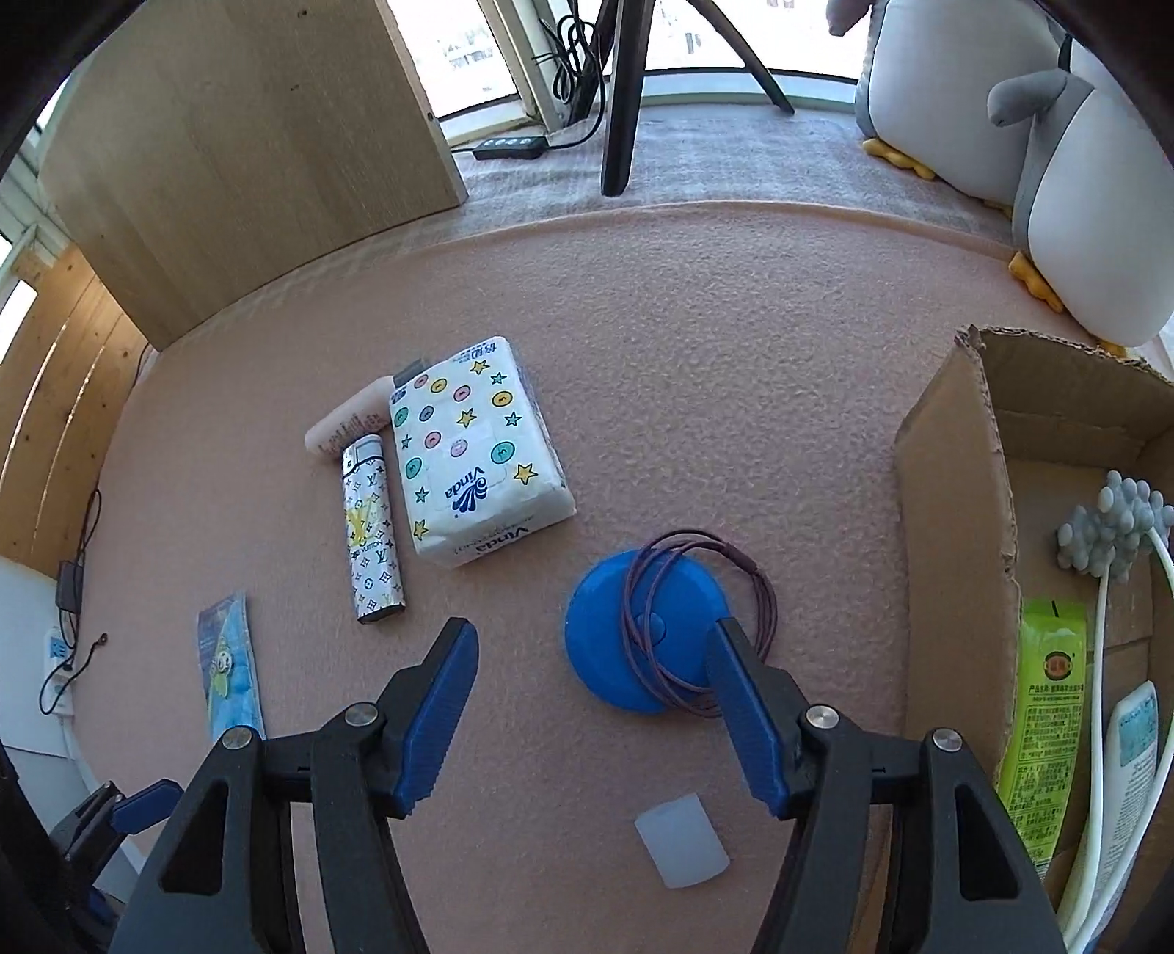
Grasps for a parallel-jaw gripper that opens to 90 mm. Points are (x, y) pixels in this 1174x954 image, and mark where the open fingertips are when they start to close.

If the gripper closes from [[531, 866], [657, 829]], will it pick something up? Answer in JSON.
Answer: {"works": false, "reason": "finger_hits_object"}

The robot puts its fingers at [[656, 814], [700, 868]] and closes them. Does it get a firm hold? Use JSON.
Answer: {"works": false, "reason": "too_narrow"}

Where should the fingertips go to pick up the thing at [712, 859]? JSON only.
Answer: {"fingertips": [[619, 861], [749, 812]]}

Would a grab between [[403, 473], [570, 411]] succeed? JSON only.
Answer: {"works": true}

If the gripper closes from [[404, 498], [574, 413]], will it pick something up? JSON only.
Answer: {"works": true}

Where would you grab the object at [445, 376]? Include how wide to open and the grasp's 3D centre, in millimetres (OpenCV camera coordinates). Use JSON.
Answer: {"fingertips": [[395, 511], [602, 433]], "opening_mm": 88, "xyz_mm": [-37, -13, 165]}

